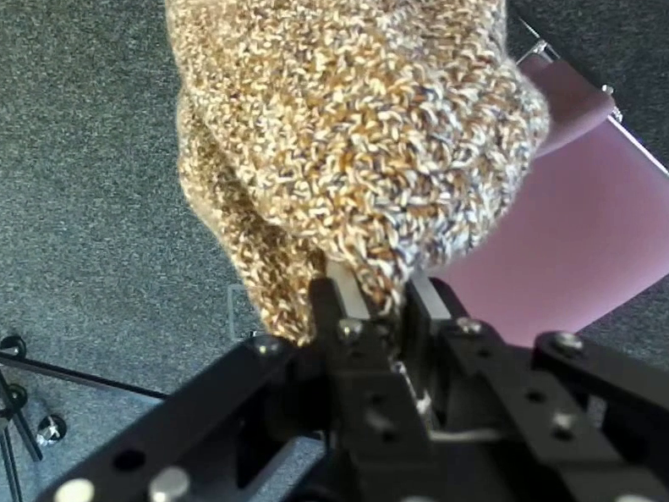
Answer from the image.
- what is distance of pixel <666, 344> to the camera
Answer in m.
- 1.656 m
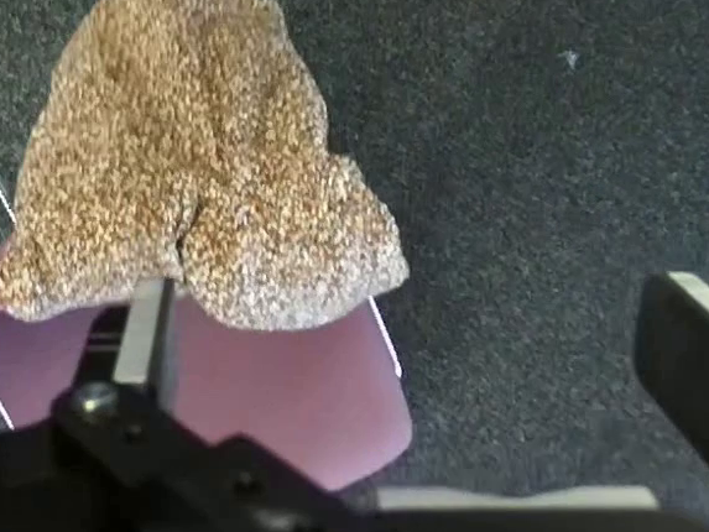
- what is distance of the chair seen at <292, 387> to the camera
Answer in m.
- 0.978 m
